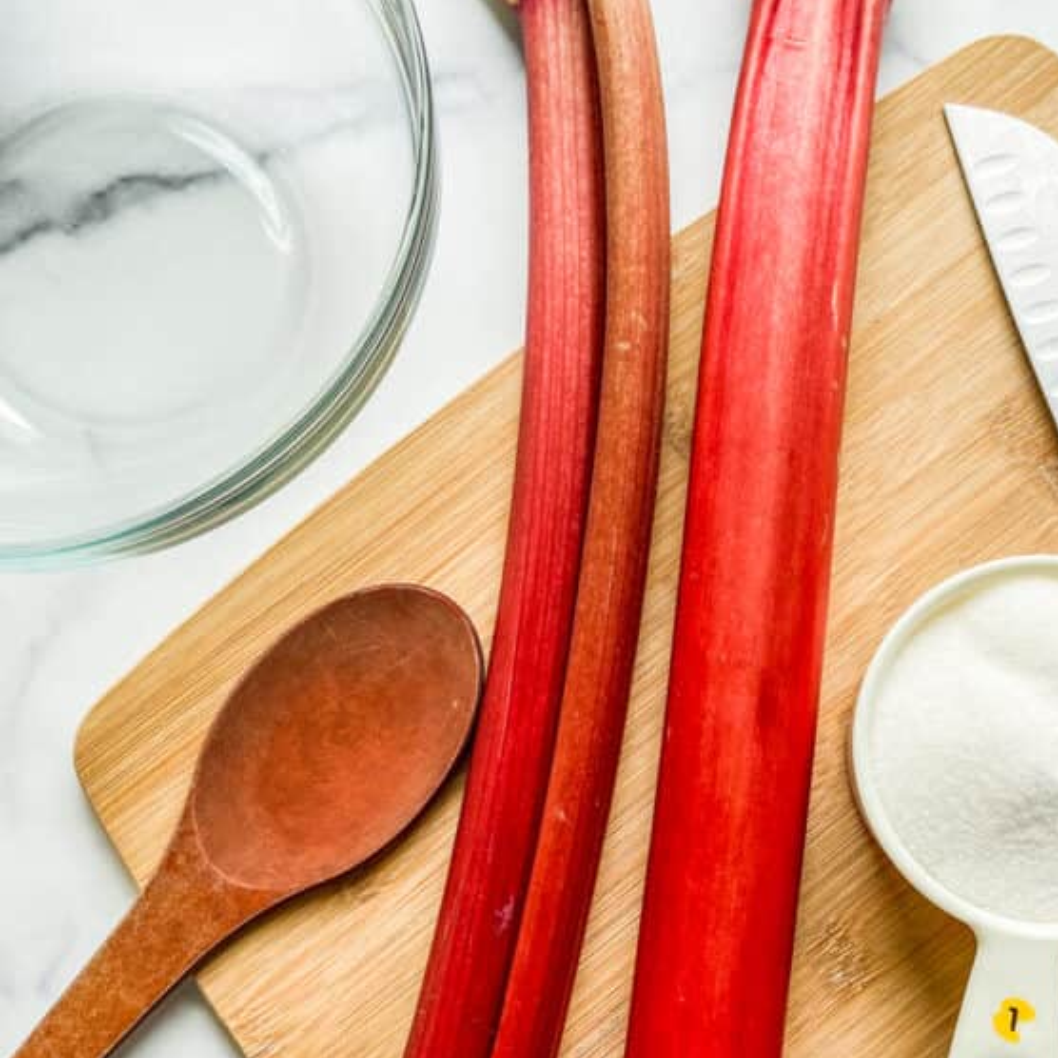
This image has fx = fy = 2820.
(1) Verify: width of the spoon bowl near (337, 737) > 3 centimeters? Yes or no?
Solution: Yes
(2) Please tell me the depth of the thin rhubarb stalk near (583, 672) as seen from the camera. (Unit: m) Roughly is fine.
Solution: 0.72 meters
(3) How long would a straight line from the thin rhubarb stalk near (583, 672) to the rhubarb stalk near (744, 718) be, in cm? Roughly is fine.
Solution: 4 centimeters
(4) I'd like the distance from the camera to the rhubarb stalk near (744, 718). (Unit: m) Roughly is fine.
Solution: 0.71 meters
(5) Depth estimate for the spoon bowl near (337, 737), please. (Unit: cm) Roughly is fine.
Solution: 74 centimeters
